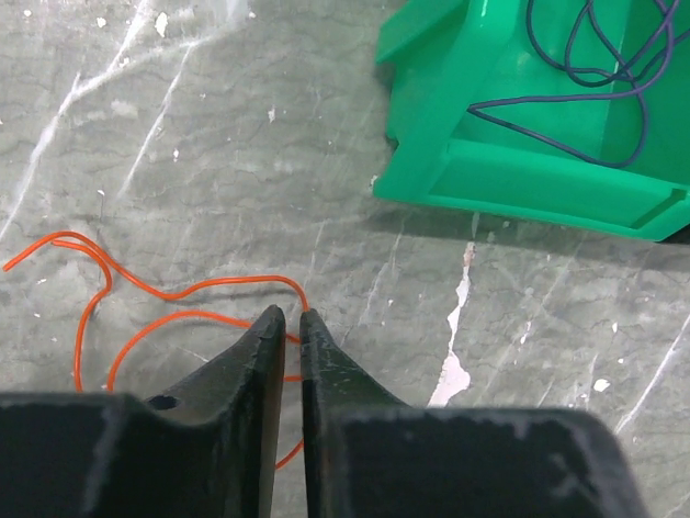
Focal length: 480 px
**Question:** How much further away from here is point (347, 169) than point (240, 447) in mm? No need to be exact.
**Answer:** 126

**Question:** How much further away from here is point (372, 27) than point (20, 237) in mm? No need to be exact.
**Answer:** 26

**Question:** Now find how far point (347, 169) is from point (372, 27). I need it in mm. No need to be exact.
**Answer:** 55

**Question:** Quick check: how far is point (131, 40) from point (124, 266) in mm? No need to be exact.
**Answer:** 80

